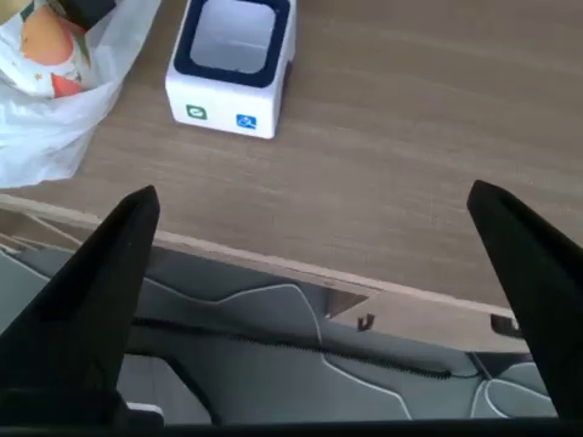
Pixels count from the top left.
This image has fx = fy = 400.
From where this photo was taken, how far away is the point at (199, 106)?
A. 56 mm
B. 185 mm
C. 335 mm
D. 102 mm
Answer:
C. 335 mm
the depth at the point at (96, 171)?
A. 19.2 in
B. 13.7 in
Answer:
B. 13.7 in
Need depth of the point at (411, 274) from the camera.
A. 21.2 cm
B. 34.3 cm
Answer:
B. 34.3 cm
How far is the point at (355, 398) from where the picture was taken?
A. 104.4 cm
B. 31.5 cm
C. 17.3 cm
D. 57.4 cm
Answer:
A. 104.4 cm
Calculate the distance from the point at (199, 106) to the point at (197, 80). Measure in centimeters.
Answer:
2.2 cm
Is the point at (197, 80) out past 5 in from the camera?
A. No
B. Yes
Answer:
B. Yes
